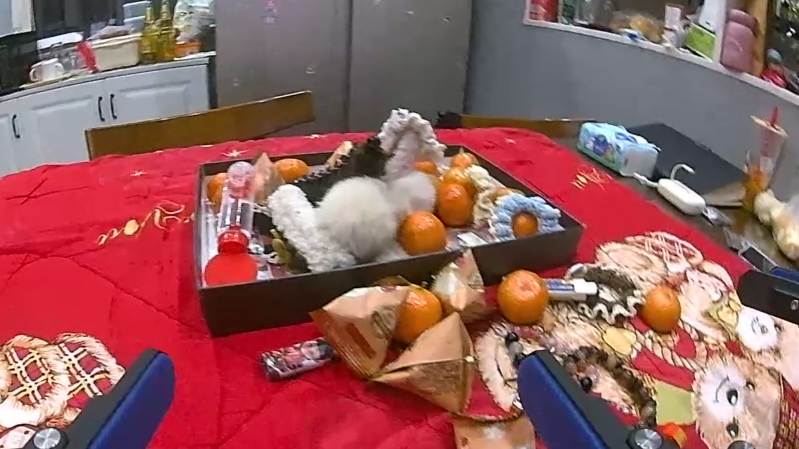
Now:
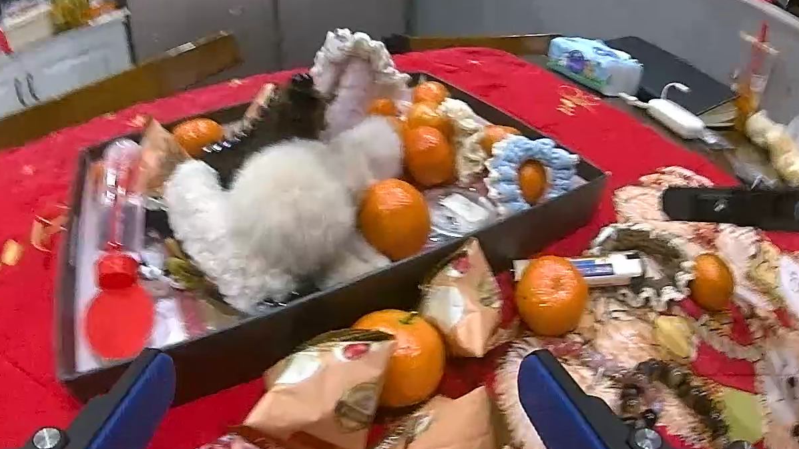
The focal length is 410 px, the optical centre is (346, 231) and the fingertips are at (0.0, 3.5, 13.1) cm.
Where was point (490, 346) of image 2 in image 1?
[472, 314]
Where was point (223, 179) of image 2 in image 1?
[309, 199]
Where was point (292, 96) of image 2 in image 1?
[366, 150]
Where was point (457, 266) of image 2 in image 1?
[456, 262]
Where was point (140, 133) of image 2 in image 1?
[251, 160]
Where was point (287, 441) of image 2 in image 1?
[341, 330]
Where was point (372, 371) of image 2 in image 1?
[395, 300]
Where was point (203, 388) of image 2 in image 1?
[285, 318]
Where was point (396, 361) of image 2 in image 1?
[409, 307]
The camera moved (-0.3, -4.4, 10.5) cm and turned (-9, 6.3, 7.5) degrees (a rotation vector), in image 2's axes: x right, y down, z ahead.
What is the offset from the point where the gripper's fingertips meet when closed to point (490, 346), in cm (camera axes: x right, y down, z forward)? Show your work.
In image 1: (472, 314)
Lens distortion: small
With the camera's turn undone = (472, 314) rotated by (9, -6.3, -7.5) degrees = (428, 234)
Disparity in y = 234 - 346 = -112 px
Pixels from centre = 234 - 231 = 3 px
Depth = (focal length * move down - pixels from centre * move ahead) / disparity = (410 * (-4.4) - 3 * 10.5) / (-112) = (-1804 - 31.5) / (-112) = -1835.5 / (-112) = 16.4 cm
Right of the camera ≈ 6.2 cm
Down from the camera ≈ 4.9 cm
From the fingertips = (right, down, depth) - fingertips = (6.2, 4.9, 16.4) - (0.0, 3.5, 13.1) = (6.2, 1.4, 3.3) cm
Would the fingertips close on that exact spot? no
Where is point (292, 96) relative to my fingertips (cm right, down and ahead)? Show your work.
In image 1: (366, 150)
Lens distortion: too large to triangulate
Depth by eye ≈ 18.0 cm
Right of the camera ≈ -2.5 cm
Down from the camera ≈ -6.2 cm
From the fingertips = (right, down, depth) - fingertips = (-2.5, -6.2, 18.0) - (0.0, 3.5, 13.1) = (-2.5, -9.7, 4.9) cm
Would the fingertips close on that exact spot? no
